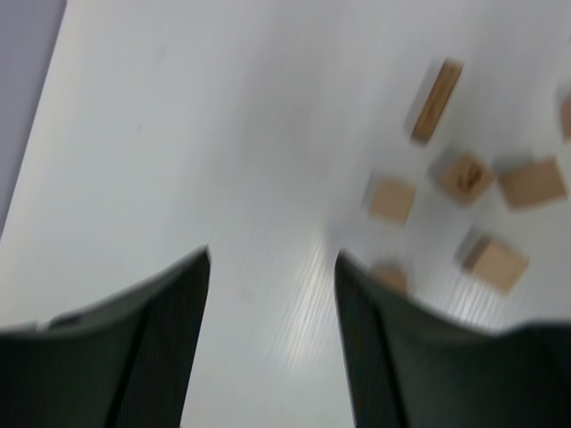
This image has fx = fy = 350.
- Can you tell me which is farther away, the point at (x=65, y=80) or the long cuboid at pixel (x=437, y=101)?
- the point at (x=65, y=80)
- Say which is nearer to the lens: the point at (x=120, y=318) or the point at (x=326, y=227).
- the point at (x=120, y=318)
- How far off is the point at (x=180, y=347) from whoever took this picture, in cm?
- approx. 11.1 centimetres
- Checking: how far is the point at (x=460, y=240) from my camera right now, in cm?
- approx. 28.8 centimetres
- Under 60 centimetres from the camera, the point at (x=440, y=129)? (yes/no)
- yes
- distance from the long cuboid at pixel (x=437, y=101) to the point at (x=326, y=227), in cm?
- approx. 13.7 centimetres
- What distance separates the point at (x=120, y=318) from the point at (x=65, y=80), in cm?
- approx. 42.9 centimetres
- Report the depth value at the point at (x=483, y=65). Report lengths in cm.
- approx. 28.5 centimetres
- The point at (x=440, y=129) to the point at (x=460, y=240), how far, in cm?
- approx. 9.4 centimetres
